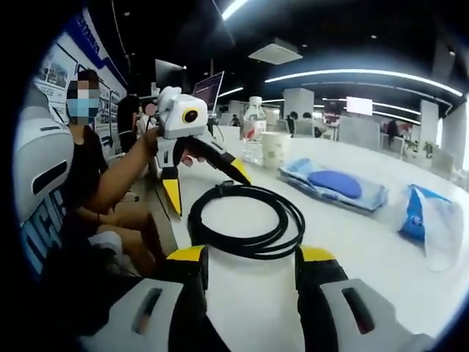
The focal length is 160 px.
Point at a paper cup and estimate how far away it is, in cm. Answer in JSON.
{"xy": [275, 143], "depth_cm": 33.4}
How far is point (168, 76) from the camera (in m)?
1.212
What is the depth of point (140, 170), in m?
0.246
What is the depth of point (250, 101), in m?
0.375
